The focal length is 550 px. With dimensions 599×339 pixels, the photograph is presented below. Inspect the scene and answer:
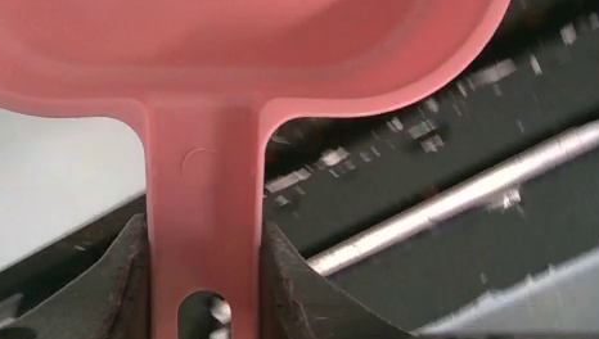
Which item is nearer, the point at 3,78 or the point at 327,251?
the point at 3,78

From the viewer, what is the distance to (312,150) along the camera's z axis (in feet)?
0.835

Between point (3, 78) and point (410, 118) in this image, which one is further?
point (410, 118)

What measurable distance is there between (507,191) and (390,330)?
217 mm

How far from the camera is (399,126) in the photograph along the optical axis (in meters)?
0.254

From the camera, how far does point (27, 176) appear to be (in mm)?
230

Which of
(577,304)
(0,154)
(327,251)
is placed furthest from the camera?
(577,304)

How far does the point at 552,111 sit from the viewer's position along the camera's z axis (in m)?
0.266

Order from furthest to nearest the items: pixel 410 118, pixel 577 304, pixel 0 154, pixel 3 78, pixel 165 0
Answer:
pixel 577 304
pixel 410 118
pixel 0 154
pixel 165 0
pixel 3 78

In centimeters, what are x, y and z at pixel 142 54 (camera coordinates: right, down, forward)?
(-3.9, -2.9, 13.4)

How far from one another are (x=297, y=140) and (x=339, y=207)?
4.0 centimetres

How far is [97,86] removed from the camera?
0.115 meters

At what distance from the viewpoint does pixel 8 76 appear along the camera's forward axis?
0.112m

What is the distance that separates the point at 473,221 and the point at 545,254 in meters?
0.048

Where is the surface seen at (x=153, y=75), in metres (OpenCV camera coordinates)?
(-0.034, -0.022, 0.126)

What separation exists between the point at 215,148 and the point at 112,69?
0.121 feet

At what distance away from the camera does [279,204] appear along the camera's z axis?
0.853ft

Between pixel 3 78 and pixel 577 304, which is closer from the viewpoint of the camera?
pixel 3 78

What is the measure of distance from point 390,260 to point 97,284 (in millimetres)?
209

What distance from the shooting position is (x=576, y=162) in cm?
27.8

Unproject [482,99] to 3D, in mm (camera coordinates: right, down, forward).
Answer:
(79, -31, 256)

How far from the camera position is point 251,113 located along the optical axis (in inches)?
4.52

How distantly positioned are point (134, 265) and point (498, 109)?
202 millimetres
